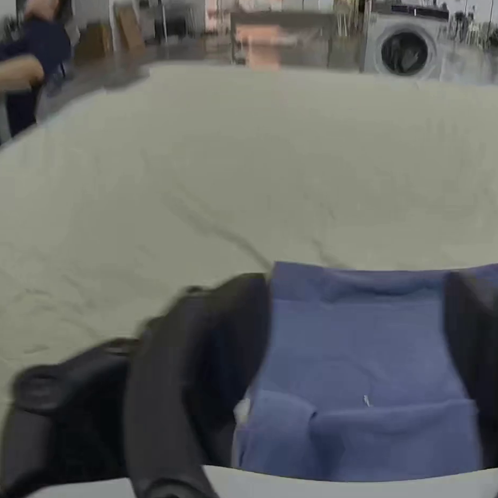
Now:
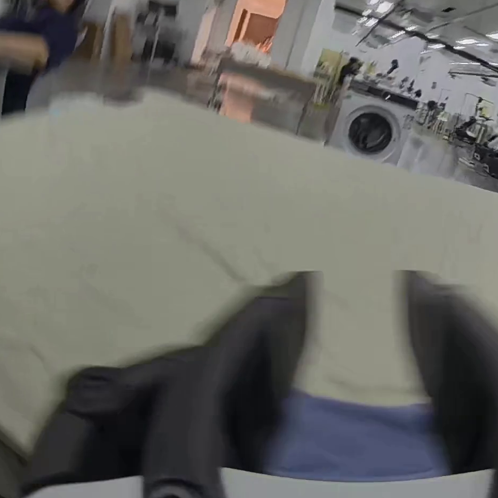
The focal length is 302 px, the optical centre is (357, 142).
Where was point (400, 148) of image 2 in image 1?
[439, 63]
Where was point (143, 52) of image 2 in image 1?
[156, 34]
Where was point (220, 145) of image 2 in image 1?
[240, 96]
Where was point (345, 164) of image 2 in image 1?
[386, 86]
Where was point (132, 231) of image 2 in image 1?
[139, 228]
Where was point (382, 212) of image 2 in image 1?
[443, 133]
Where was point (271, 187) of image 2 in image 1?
[307, 129]
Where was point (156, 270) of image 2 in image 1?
[171, 273]
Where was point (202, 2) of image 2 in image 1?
out of view
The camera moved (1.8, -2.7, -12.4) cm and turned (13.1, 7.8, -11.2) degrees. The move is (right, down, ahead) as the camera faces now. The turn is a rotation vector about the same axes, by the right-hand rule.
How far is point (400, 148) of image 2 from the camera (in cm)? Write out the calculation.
In image 1: (439, 63)
Lens distortion: small
With the camera's turn undone = (439, 63) rotated by (-13.1, -7.8, 11.2) degrees = (401, 147)
Parallax in x = 401 − 400 = 1 px, too small to triangulate
Depth by eye ≈ 244.8 cm
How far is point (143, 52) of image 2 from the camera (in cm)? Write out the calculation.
In image 1: (156, 34)
Lens distortion: too large to triangulate
Depth by eye ≈ 481.2 cm
